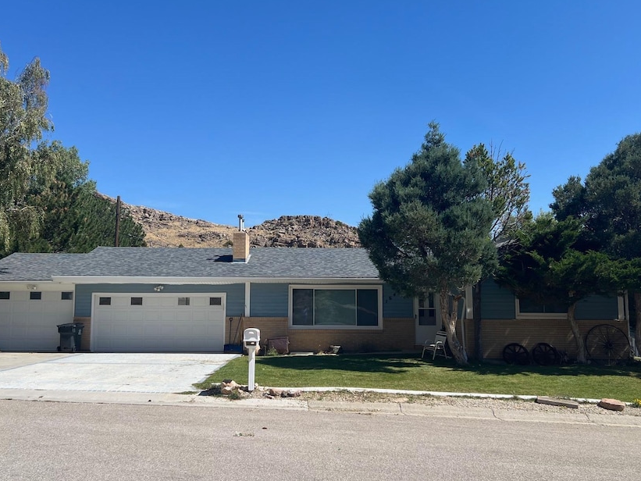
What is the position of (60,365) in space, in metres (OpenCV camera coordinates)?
(-6.92, 3.33, 14.62)

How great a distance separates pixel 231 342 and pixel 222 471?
13305mm

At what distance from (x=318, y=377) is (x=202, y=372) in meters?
2.98

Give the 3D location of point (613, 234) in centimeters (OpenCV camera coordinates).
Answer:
(821, -16, 1581)

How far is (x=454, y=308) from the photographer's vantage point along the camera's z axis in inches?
638

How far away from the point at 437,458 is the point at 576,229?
1109 cm

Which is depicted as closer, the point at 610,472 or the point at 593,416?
the point at 610,472

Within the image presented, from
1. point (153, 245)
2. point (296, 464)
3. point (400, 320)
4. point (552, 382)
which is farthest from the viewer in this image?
point (153, 245)

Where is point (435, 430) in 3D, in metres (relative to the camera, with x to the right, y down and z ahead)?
(1.70, 2.81, 8.22)

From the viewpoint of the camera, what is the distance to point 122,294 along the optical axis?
19123 millimetres

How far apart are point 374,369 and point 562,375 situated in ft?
15.5

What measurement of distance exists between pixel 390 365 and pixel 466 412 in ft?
18.1

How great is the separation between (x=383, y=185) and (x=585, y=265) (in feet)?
18.4

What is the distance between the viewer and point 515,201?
20626 mm

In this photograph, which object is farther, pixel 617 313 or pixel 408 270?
pixel 617 313

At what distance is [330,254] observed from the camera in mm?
21943

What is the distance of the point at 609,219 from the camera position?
1617cm

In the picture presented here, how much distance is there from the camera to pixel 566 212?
57.5 ft

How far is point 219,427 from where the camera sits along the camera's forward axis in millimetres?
8006

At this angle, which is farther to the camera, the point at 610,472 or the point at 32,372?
the point at 32,372

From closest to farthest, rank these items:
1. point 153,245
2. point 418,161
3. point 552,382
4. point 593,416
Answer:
point 593,416 < point 552,382 < point 418,161 < point 153,245

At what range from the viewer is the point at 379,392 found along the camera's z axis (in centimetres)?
1105

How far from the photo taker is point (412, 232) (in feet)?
47.6
